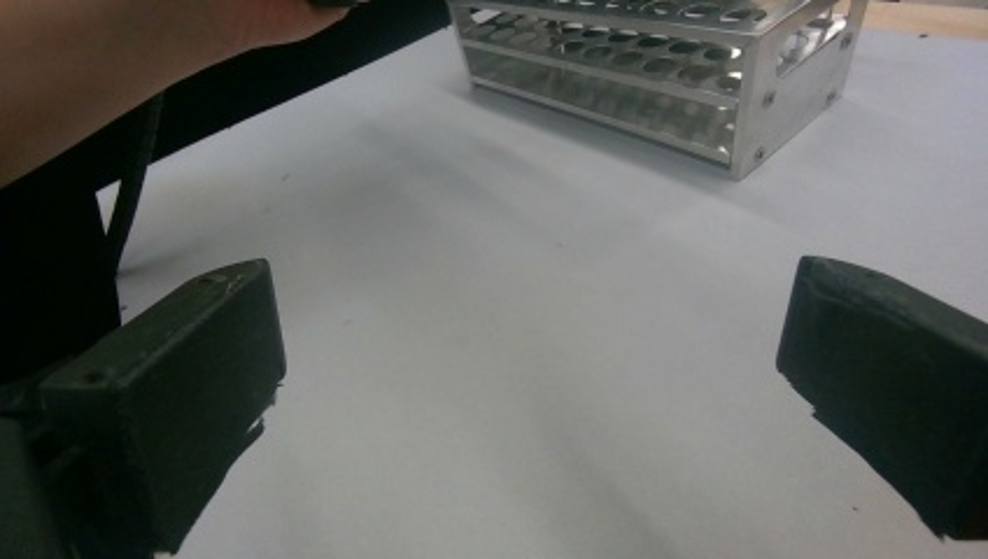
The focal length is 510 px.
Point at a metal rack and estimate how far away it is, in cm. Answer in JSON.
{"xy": [704, 75], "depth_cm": 25.1}
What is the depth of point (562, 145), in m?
0.323
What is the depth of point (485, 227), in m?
0.281
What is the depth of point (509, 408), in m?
0.195
